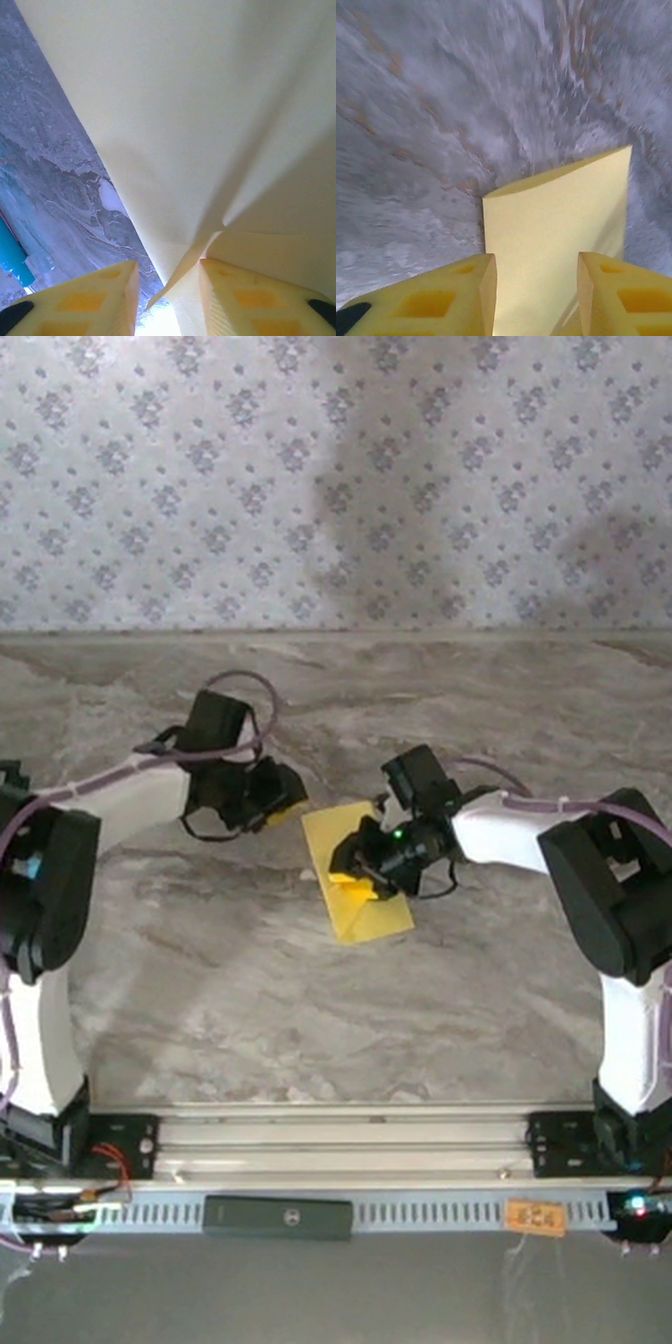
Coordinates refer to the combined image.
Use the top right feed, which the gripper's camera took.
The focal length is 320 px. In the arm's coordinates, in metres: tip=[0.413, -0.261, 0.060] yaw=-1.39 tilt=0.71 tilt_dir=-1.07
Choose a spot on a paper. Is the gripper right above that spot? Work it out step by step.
Paper: pixel (559, 214)
Spot straight below the gripper: (464, 218)
Gap right in the image ≈ 0.050 m
Gap up in the image ≈ -0.013 m
Image right, in the arm's axes = (cos(yaw), sin(yaw)) = (cos(-1.39), sin(-1.39)) = (0.180, -0.984)
Image up, in the arm's axes = (-sin(yaw), cos(yaw)) = (0.984, 0.180)
Move = gap right × image right + gap up × image up = 0.050 × (0.180, -0.984) + (-0.013) × (0.984, 0.180) = (-0.004, -0.052) m
Target = tip + move = (0.413, -0.261) + (-0.004, -0.052) = (0.409, -0.313) m
Distance to move = √((-0.004)² + (-0.052)²) = 0.052 m
Lined up (within 0.02 m)? 0.052 ≥ 0.02, so no
